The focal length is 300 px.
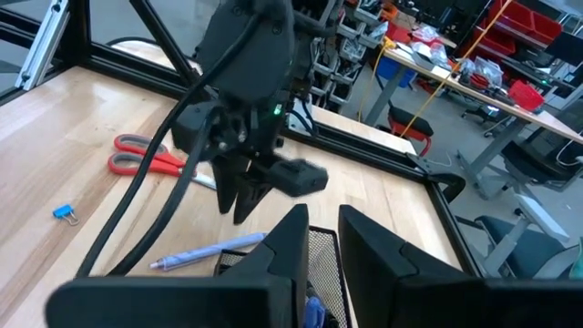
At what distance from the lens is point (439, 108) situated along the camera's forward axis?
396.6cm

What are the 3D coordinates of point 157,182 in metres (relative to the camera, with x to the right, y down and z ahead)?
(-0.179, 0.023, 0.387)

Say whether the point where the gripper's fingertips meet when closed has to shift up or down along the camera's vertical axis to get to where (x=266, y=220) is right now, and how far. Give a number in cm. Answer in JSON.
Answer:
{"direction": "down", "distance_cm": 5.8}

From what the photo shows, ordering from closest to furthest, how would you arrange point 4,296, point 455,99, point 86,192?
point 4,296
point 86,192
point 455,99

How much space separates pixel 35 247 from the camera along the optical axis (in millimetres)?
279

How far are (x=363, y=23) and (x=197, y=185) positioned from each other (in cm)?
178.2

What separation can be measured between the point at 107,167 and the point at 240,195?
202 mm

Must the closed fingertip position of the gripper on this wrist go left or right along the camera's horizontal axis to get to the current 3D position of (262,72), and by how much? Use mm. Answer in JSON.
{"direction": "left", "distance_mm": 31}

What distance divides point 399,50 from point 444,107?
8.073 feet

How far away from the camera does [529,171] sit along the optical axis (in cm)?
242.6

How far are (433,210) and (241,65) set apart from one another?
51.0cm

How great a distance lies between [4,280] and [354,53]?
6.600 feet

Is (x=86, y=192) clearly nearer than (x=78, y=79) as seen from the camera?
Yes

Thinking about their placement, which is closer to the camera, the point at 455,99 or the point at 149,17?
the point at 149,17

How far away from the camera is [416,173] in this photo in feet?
2.056

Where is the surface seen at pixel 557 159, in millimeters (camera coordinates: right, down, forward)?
(2235, -46, 2458)

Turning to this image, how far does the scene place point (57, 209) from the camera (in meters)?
0.308

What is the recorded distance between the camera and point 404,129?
6.970ft

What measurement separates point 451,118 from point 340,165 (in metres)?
3.836

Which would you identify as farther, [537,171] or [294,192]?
[537,171]

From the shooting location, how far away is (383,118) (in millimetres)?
2657

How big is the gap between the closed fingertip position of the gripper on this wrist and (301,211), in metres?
0.016

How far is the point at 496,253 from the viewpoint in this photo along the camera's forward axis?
1267 millimetres

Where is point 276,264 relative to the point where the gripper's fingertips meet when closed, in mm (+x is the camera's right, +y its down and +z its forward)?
(-14, 2, -47)

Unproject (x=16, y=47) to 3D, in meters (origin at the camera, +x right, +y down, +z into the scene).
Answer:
(-0.461, -0.196, 0.487)

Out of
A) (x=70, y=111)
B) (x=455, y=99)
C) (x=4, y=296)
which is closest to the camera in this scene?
(x=4, y=296)

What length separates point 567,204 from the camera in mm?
2796
